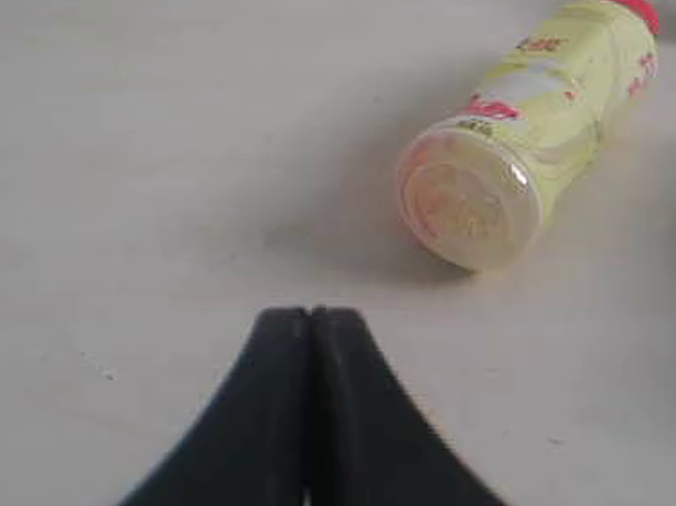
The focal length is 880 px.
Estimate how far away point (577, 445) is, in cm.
30.4
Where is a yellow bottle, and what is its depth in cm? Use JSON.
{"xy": [482, 179], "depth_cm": 32.6}
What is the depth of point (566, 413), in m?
0.315
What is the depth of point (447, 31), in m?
0.549
